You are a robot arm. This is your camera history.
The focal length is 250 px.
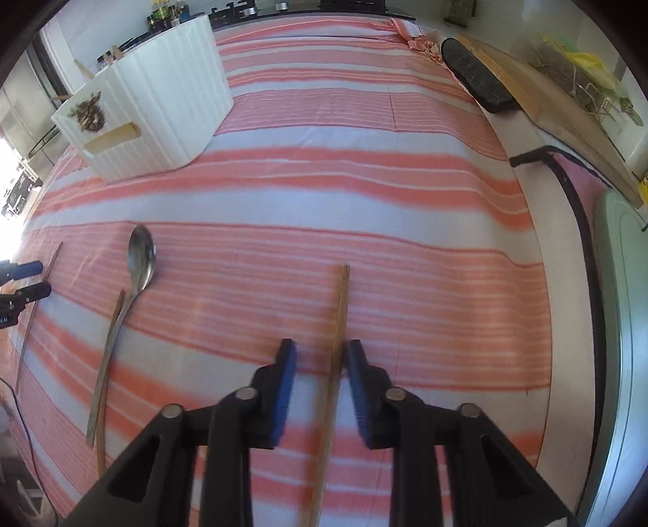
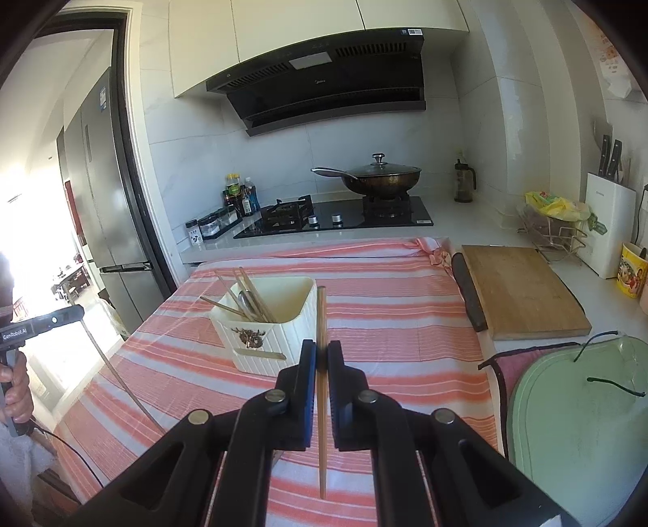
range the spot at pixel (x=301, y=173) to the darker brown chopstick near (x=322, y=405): 127.7 cm
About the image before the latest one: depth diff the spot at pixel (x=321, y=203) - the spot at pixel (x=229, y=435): 9.7 cm
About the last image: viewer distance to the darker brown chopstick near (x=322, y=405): 11.5 cm
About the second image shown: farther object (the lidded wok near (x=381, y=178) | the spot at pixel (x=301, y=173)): the spot at pixel (x=301, y=173)
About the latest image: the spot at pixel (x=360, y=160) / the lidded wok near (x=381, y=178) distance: 42.3 cm
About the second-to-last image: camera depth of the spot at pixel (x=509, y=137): 14.5 cm
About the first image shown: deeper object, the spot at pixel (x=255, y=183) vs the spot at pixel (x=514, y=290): the spot at pixel (x=255, y=183)
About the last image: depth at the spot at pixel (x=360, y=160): 111.4 cm
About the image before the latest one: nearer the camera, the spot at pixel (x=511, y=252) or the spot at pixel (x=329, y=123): the spot at pixel (x=511, y=252)
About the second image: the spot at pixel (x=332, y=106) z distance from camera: 92.5 cm
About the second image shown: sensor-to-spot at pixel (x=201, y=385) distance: 39.4 cm
